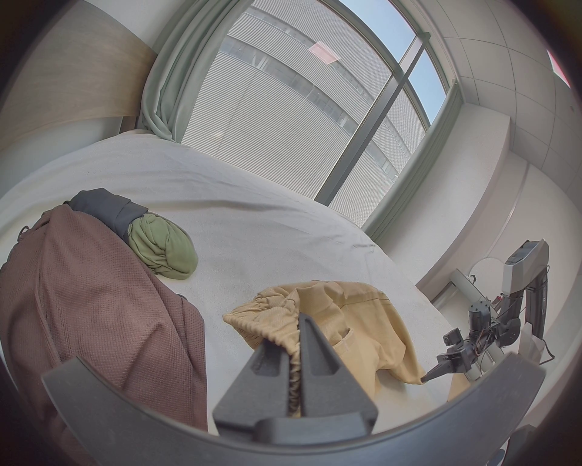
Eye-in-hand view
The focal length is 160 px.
- How far into the scene is the point at (332, 218), counting from the camera? Answer in a sentence.
- It's roughly 1.15 metres from the lens.
- Estimate the camera's range to the point at (416, 268). Tell me briefly.
- 1.58 metres.
- depth of the point at (407, 215)
Answer in a sentence.
- The camera is 1.76 metres from the point at (407, 215).
- Is the point at (274, 160) less than 0.55 metres from the camera?
- No
- I want to know how far the point at (332, 196) is from the camera. Answer in a sentence.
- It's about 1.47 metres away.
